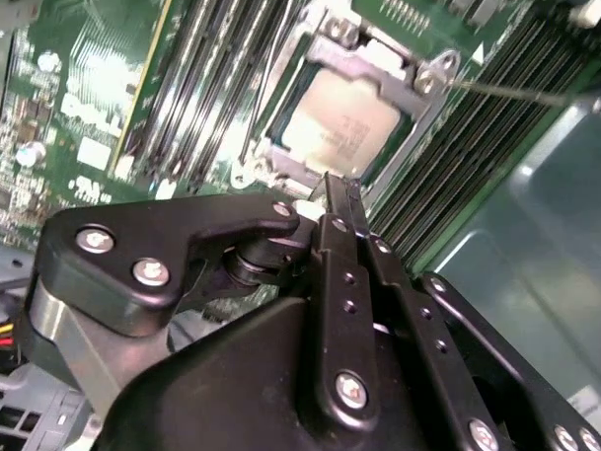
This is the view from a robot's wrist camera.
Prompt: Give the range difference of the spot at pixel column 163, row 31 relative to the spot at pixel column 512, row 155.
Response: -2.3 in

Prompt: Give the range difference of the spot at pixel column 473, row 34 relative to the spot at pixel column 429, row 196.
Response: -1.6 in

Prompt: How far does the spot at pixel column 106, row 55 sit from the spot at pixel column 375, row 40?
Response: 4.4 in

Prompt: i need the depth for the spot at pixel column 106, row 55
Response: 6.4 in

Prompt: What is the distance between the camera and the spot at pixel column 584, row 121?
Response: 6.9 in

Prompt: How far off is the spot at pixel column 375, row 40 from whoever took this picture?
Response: 6.2 in

